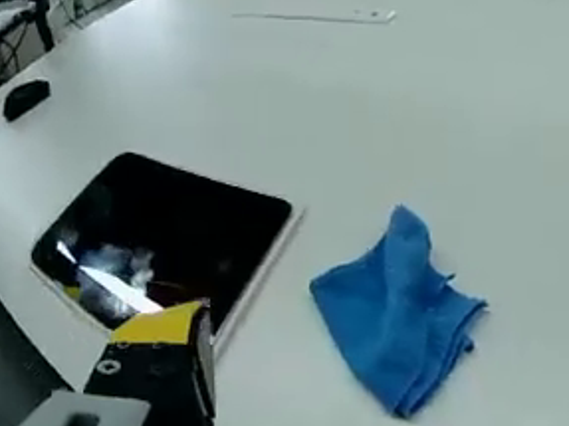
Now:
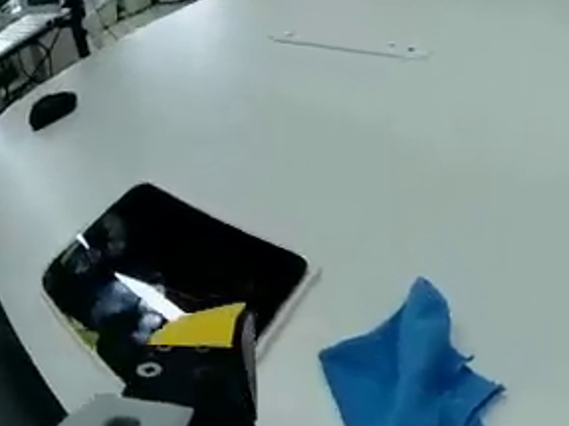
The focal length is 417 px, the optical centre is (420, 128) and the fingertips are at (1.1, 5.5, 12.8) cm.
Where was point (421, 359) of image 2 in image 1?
[406, 276]
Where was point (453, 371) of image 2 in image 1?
[435, 291]
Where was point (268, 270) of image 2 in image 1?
[253, 219]
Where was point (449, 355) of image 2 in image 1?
[430, 276]
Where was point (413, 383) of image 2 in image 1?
[401, 297]
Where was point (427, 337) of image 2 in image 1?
[409, 258]
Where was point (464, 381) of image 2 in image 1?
[447, 299]
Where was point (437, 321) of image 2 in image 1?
[417, 244]
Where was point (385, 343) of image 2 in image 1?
[370, 270]
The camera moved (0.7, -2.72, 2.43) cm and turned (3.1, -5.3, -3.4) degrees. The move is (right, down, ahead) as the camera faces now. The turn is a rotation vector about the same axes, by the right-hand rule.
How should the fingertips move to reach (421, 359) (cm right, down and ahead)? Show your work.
Match in image 1: (406, 276)
Lens distortion: too large to triangulate
Estimated depth ≈ 19.9 cm
Right of the camera ≈ 0.0 cm
Down from the camera ≈ 12.4 cm
From the fingertips = (right, down, depth) - fingertips = (0.0, 12.4, 19.9) - (1.1, 5.5, 12.8) = (-1.1, 6.9, 7.1) cm
Between the fingers? no
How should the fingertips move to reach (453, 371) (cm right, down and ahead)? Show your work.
Match in image 1: (435, 291)
Lens distortion: too large to triangulate
Estimated depth ≈ 20.2 cm
Right of the camera ≈ 1.8 cm
Down from the camera ≈ 13.5 cm
From the fingertips = (right, down, depth) - fingertips = (1.8, 13.5, 20.2) - (1.1, 5.5, 12.8) = (0.7, 8.0, 7.4) cm
Between the fingers? no
